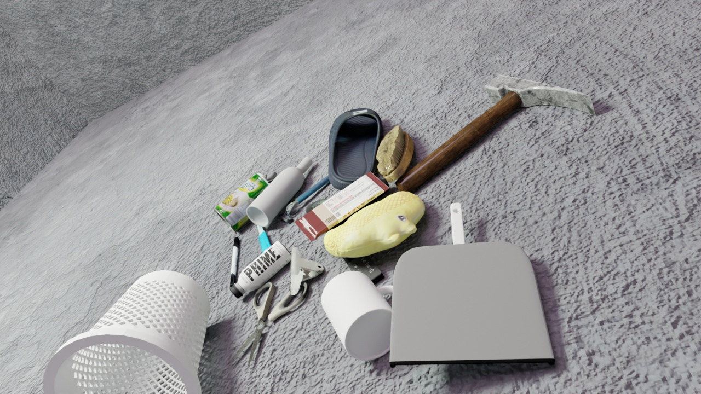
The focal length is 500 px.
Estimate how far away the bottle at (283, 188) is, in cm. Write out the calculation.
Edge pixels: (308, 156), (253, 222)
Real size parallel to the image plane ≈ 17.7 cm
Apparent size = √((308 - 253)² + (222 - 156)²) = 86 px
Depth = focal length · real size / apparent size = 500 · 17.7 / 86 = 102.9 cm
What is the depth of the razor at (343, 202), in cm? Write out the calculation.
Edge pixels: (320, 219), (380, 179)
Real size parallel to the image plane ≈ 12.6 cm
Apparent size = √((380 - 320)² + (219 - 179)²) = 72 px
Depth = focal length · real size / apparent size = 500 · 12.6 / 72 = 87.5 cm
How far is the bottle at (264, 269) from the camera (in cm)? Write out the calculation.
Edge pixels: (233, 294), (286, 248)
Real size parallel to the image plane ≈ 11.9 cm
Apparent size = √((286 - 233)² + (294 - 248)²) = 70 px
Depth = focal length · real size / apparent size = 500 · 11.9 / 70 = 85.0 cm
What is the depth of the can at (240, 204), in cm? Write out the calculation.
Edge pixels: (266, 179), (224, 221)
Real size parallel to the image plane ≈ 12.6 cm
Apparent size = √((266 - 224)² + (221 - 179)²) = 59 px
Depth = focal length · real size / apparent size = 500 · 12.6 / 59 = 106.8 cm
